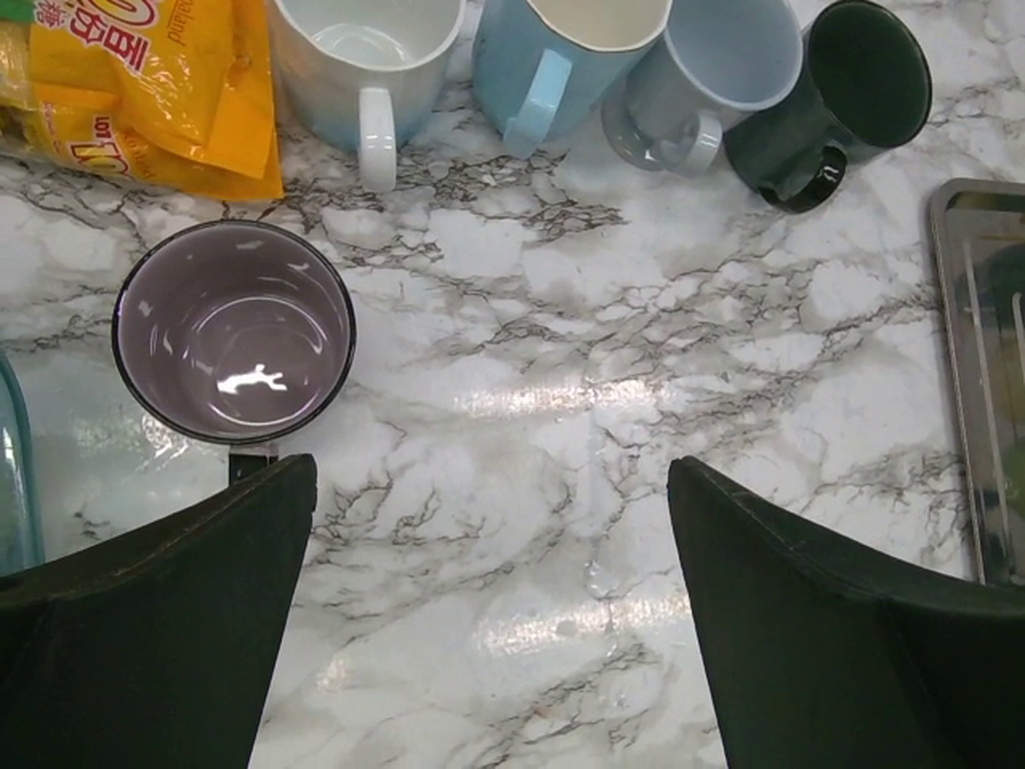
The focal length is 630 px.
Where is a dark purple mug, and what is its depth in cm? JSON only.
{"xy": [233, 329], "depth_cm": 32.1}
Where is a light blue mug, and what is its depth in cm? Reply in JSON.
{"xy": [561, 48], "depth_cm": 27.8}
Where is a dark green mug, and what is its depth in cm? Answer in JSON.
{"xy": [849, 88], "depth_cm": 39.5}
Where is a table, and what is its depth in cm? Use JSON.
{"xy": [561, 401], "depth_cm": 37.2}
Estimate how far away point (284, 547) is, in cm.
13.0
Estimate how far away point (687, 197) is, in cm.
41.5
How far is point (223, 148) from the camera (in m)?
0.290
